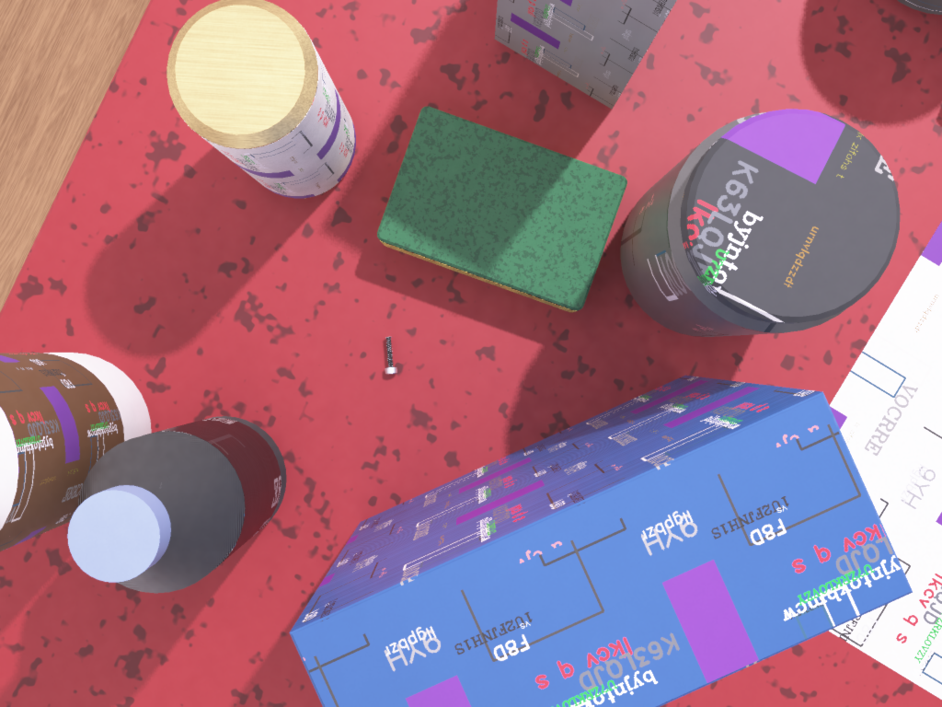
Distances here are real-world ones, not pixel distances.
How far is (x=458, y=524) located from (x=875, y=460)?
0.240m

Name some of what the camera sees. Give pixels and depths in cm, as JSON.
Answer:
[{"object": "bolt", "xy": [390, 358], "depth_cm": 50.6}, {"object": "jar", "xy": [763, 228], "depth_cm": 36.3}]

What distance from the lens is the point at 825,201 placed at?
1.191ft

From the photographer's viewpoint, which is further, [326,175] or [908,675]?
[908,675]

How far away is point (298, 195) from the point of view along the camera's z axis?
497 millimetres

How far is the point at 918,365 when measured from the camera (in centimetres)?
51.0

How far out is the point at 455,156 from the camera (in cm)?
48.1

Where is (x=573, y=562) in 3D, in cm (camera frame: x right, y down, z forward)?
(2.9, 6.0, 31.0)

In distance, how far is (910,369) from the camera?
510 mm

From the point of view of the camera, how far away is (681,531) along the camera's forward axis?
31.0 centimetres

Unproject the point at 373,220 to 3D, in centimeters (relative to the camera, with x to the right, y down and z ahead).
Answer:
(-4.6, -6.2, 51.0)

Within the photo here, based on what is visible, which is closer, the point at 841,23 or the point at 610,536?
the point at 610,536

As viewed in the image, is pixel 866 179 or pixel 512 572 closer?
pixel 512 572

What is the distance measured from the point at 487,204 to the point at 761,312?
157mm

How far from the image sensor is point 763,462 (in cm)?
31.0

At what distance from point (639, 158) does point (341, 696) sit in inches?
11.77

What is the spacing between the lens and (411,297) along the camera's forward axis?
510 mm

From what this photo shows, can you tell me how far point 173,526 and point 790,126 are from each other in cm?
24.9
